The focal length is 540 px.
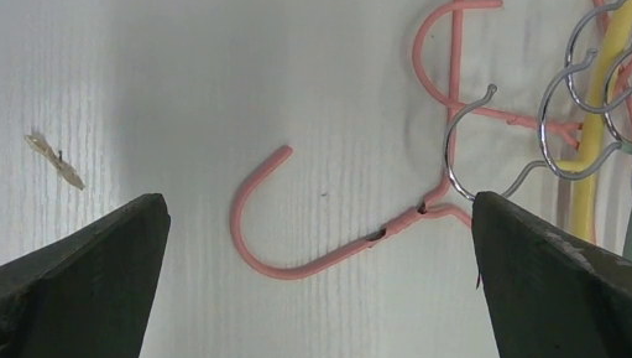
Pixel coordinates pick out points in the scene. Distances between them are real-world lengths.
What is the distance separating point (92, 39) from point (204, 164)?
6.9cm

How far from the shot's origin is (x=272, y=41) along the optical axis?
0.769ft

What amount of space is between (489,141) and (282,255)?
118 millimetres

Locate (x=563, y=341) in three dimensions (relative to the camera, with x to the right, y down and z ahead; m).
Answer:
(0.043, 0.028, 0.095)

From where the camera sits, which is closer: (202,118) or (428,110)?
(202,118)

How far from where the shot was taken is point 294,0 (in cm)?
23.4

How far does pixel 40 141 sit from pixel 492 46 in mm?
211

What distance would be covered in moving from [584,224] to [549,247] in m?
0.202

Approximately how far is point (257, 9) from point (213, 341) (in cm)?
15.1

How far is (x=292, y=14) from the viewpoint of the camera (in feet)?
0.769

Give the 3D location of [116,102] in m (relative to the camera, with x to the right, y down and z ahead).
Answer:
(-0.083, -0.032, 0.223)

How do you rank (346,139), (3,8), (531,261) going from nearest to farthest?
(531,261) → (3,8) → (346,139)

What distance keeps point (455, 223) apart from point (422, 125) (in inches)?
2.10

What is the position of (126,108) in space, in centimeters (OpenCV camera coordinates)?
(-8.0, -3.0, 22.5)

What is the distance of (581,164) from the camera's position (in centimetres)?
26.9

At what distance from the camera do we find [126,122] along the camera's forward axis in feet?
0.740

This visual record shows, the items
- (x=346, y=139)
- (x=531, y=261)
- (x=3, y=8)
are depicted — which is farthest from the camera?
(x=346, y=139)

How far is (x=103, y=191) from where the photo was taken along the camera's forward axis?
228 millimetres

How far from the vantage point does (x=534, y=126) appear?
10.72 inches

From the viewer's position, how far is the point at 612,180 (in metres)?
0.290

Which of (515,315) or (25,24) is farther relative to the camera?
(25,24)

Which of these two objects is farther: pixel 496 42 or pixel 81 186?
pixel 496 42

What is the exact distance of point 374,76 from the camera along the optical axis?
24.8 centimetres
